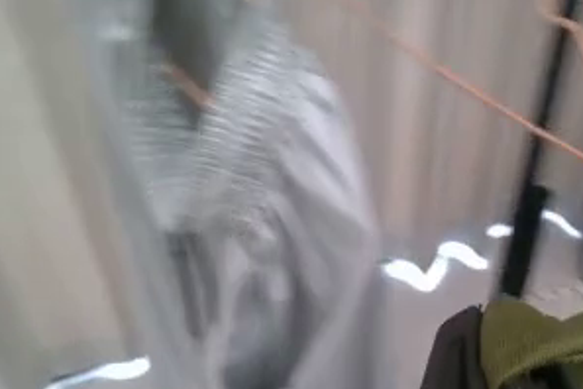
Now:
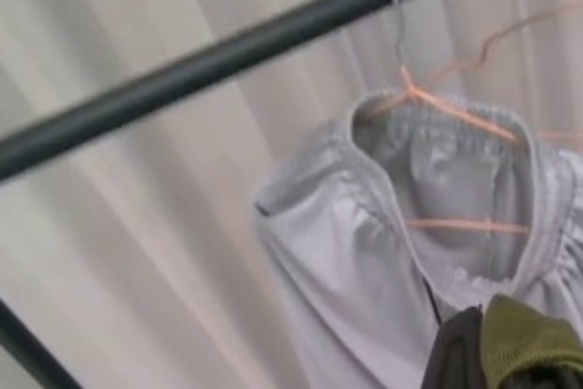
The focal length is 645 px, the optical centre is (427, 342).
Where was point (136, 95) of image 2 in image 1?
out of view
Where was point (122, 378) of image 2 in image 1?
out of view
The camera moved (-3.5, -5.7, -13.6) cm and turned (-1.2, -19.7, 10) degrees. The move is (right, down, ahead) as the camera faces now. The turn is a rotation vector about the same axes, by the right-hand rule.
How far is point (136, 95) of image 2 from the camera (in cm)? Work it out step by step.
Match in image 1: out of view, so can't triangulate
Depth by eye ≈ 39.4 cm
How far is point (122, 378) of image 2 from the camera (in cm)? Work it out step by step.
Match in image 1: out of view, so can't triangulate
Depth by eye ≈ 129.9 cm
